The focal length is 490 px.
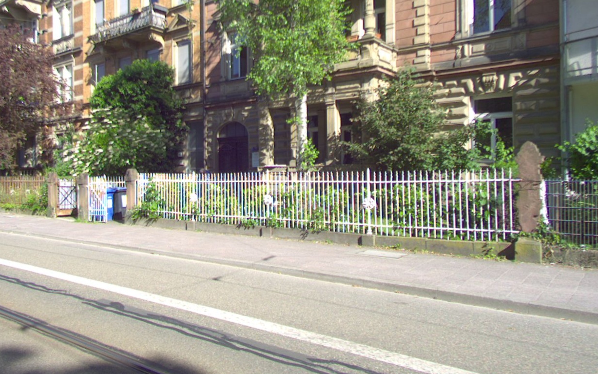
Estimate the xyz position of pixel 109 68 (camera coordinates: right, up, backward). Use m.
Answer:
(-9.73, 5.93, -23.78)

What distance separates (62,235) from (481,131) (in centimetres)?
1061

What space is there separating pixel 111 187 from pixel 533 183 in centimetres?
1217

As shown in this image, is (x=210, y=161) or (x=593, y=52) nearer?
(x=593, y=52)

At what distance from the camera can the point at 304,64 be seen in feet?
39.4

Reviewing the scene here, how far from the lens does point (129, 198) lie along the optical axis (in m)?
16.2

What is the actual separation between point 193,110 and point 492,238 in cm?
1471

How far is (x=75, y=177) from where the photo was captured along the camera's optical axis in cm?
1682

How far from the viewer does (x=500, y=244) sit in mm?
8733

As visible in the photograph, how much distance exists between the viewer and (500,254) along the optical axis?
8697 mm

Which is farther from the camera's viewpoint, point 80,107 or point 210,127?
point 80,107

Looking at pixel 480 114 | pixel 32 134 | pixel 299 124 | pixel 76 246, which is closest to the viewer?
pixel 76 246

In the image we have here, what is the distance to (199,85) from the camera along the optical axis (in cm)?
2036

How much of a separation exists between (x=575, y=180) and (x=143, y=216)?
10.5 m

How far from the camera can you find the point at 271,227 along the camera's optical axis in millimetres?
11162

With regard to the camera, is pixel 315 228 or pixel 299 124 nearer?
pixel 315 228

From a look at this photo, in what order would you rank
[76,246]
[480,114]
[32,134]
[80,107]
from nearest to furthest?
[76,246]
[480,114]
[80,107]
[32,134]

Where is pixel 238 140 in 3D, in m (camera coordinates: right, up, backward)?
(-2.49, 1.84, -19.67)

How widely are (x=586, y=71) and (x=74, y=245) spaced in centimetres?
1226

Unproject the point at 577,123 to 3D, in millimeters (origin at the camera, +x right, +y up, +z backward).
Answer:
(6831, 1563, -13261)

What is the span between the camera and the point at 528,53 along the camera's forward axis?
13.7 metres

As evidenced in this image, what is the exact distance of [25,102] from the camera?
23.1 meters

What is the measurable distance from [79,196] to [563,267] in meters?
15.1
